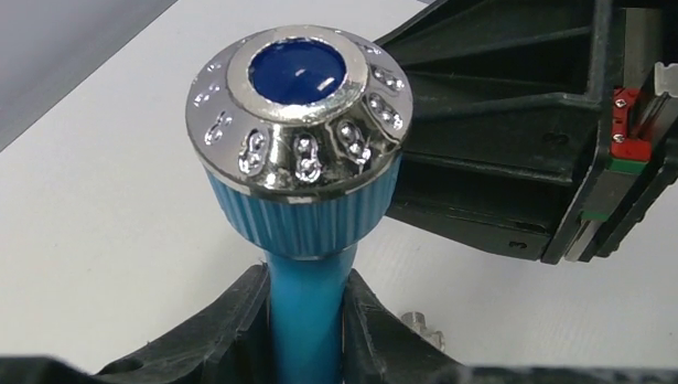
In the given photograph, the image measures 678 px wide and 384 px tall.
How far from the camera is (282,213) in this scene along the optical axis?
80mm

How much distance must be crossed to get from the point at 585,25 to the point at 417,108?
4.8 cm

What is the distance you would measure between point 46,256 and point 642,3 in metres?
0.47

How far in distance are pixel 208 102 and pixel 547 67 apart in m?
0.08

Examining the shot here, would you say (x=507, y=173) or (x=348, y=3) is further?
(x=348, y=3)

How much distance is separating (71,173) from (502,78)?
0.47 meters

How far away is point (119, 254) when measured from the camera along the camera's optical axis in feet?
1.40

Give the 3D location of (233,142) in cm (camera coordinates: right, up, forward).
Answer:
(-1.7, 0.8, 7.6)

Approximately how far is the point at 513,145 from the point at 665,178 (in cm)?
3.3

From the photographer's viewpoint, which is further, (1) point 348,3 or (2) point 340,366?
(1) point 348,3

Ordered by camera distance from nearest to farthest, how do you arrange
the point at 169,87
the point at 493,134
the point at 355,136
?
the point at 355,136, the point at 493,134, the point at 169,87

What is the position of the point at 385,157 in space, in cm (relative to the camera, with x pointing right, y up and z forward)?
(0.8, 0.6, 8.2)

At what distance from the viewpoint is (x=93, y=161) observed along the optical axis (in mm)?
482

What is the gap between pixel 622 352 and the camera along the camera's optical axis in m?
0.40

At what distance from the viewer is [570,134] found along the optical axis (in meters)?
0.11

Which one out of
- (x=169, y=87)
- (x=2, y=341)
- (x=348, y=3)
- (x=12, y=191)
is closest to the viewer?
(x=2, y=341)

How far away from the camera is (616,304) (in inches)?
16.44

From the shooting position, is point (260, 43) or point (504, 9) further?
point (504, 9)

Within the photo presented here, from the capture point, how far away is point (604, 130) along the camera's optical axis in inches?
4.11

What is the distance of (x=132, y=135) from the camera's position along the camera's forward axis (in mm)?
502

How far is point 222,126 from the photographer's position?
7.7 centimetres

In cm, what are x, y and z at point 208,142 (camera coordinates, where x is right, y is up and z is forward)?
(-2.1, 0.8, 7.7)

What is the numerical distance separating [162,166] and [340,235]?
43.4 cm
